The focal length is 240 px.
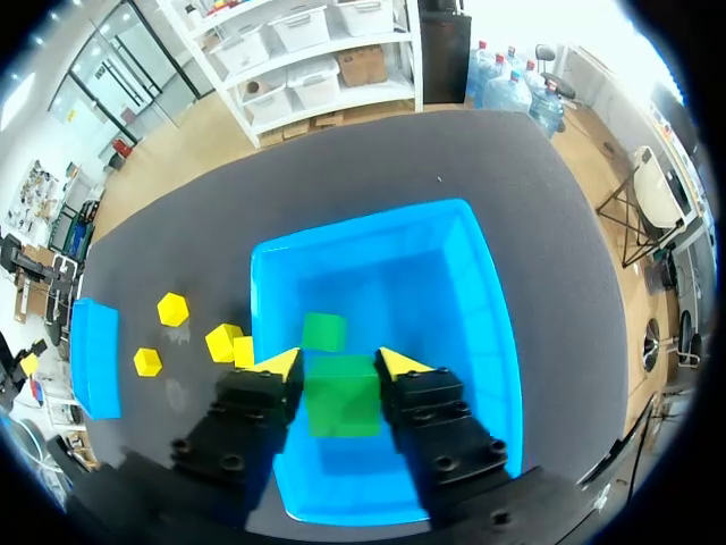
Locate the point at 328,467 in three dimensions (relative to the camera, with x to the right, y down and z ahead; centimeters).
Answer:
(-1.9, 19.1, 16.6)

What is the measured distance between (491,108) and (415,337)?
4.623 feet

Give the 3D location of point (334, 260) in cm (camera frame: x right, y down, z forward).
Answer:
(-1.3, -0.4, 20.4)

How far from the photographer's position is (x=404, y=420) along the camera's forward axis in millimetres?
64

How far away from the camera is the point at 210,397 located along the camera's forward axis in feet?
0.71

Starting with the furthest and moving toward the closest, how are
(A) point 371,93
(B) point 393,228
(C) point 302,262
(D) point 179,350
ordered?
(A) point 371,93 > (D) point 179,350 > (C) point 302,262 > (B) point 393,228

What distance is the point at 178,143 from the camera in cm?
188.0

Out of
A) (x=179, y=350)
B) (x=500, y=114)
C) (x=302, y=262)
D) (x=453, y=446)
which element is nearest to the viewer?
(x=453, y=446)

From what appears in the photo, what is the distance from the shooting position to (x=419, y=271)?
0.21 metres

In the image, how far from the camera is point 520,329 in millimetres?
177

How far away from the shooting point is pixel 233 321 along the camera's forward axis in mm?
242

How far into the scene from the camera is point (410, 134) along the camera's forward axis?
0.914 feet

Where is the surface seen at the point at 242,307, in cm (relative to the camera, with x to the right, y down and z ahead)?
(-11.8, 4.6, 24.5)

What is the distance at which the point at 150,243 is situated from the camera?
0.33 m

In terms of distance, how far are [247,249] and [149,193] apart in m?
2.46

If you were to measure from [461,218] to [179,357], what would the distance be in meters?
0.35

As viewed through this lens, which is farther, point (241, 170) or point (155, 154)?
point (155, 154)

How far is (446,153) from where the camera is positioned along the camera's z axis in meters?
0.26

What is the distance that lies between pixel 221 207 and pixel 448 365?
13.43 inches

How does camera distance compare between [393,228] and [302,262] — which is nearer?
[393,228]

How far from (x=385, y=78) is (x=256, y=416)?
1657mm

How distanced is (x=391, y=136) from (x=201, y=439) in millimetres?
340

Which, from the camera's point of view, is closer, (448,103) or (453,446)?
(453,446)
